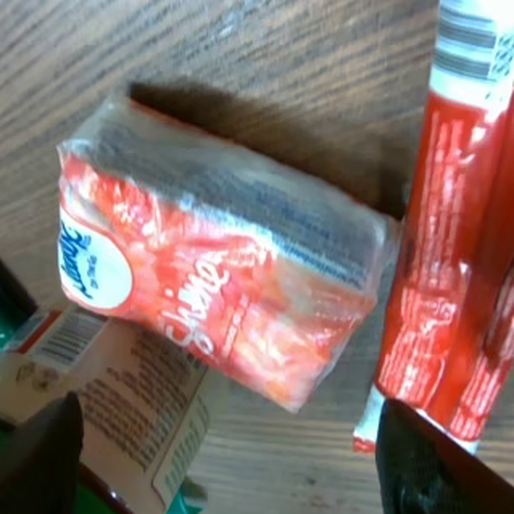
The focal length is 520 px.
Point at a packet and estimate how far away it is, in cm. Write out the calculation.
Pixel: (221, 250)
Edge pixels: (62, 173), (359, 323)
Size in pixels = √((359 − 62)² + (323 − 173)²) = 333 px
Physical size ≈ 6.9 cm
Depth = focal length × physical size / size in pixels = 520 × 6.9 / 333 = 10.8 cm
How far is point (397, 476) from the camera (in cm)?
8.3
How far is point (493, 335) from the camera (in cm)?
10.3
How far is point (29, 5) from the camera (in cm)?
12.4
